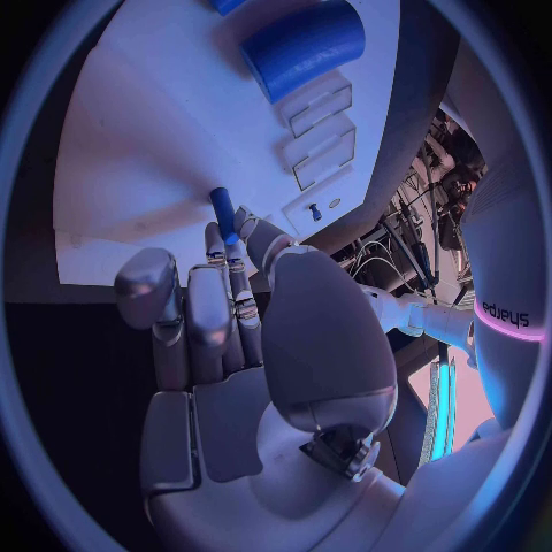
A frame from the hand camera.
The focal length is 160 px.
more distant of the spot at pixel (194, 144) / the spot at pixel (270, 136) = The spot at pixel (270, 136).
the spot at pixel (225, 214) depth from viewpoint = 5 inches.
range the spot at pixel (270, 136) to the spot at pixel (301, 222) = 6 inches.
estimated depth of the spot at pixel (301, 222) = 10 inches.
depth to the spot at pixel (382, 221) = 23 inches.
